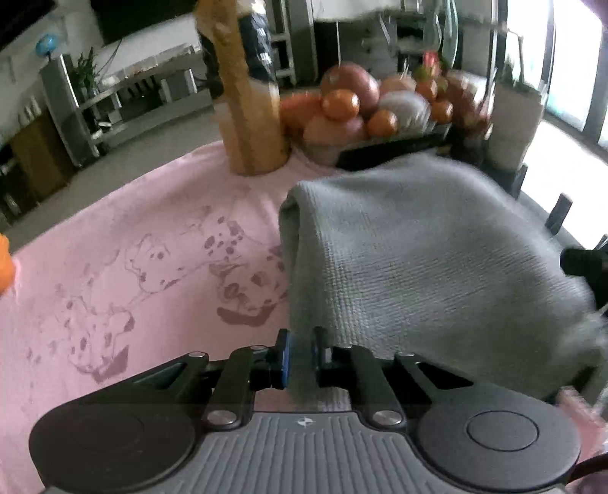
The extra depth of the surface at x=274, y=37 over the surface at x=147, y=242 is 122.1 centimetres.
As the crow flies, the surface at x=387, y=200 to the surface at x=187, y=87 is 206.7 centimetres.
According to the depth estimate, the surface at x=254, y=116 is 31.2 centimetres from the camera.
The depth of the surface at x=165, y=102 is 161.7 centimetres.
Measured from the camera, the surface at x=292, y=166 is 35.5 centimetres away.
